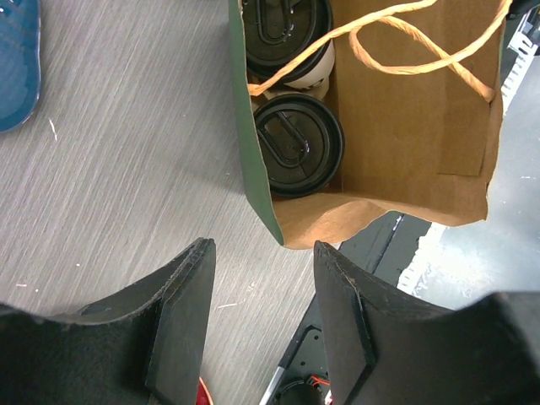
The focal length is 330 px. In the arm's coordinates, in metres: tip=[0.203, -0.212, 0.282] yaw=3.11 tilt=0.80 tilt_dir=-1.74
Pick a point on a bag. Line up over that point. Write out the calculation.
Bag: at (423, 131)
Spot straight below the gripper: (236, 201)
Offset right in the picture: about 0.122 m
Offset up in the picture: about 0.063 m
Picture right, in the arm's axes = (cos(yaw), sin(yaw)) = (cos(3.11), sin(3.11)) = (-1.000, 0.032)
Picture up, in the arm's axes = (-sin(yaw), cos(yaw)) = (-0.032, -1.000)
Move = offset right * picture right + offset up * picture up = 0.122 * (-1.000, 0.032) + 0.063 * (-0.032, -1.000) = (-0.124, -0.059) m
Goal = tip + move = (0.203, -0.212) + (-0.124, -0.059) = (0.079, -0.271) m
Distance to move = sqrt((-0.124)^2 + (-0.059)^2) = 0.137 m
Lined up before moving (within 0.02 m)? 0.137 >= 0.02, so no
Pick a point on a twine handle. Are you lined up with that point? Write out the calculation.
Twine handle: at (383, 16)
Spot straight below the gripper: (236, 201)
Offset right in the picture: about 0.047 m
Offset up in the picture: about 0.096 m
Picture right, in the arm's axes = (cos(yaw), sin(yaw)) = (cos(3.11), sin(3.11)) = (-1.000, 0.032)
Picture up, in the arm's axes = (-sin(yaw), cos(yaw)) = (-0.032, -1.000)
Move = offset right * picture right + offset up * picture up = 0.047 * (-1.000, 0.032) + 0.096 * (-0.032, -1.000) = (-0.050, -0.094) m
Goal = tip + move = (0.203, -0.212) + (-0.050, -0.094) = (0.153, -0.306) m
Distance to move = sqrt((-0.050)^2 + (-0.094)^2) = 0.106 m
Lined up (within 0.02 m)? 0.106 >= 0.02, so no
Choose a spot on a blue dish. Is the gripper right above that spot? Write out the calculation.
Blue dish: at (19, 14)
Spot straight below the gripper: (236, 201)
Offset right in the picture: about -0.220 m
Offset up in the picture: about 0.197 m
Picture right, in the arm's axes = (cos(yaw), sin(yaw)) = (cos(3.11), sin(3.11)) = (-1.000, 0.032)
Picture up, in the arm's axes = (-sin(yaw), cos(yaw)) = (-0.032, -1.000)
Move = offset right * picture right + offset up * picture up = -0.220 * (-1.000, 0.032) + 0.197 * (-0.032, -1.000) = (0.214, -0.204) m
Goal = tip + move = (0.203, -0.212) + (0.214, -0.204) = (0.417, -0.416) m
Distance to move = sqrt(0.214^2 + (-0.204)^2) = 0.296 m
Lined up (within 0.02 m)? 0.296 >= 0.02, so no
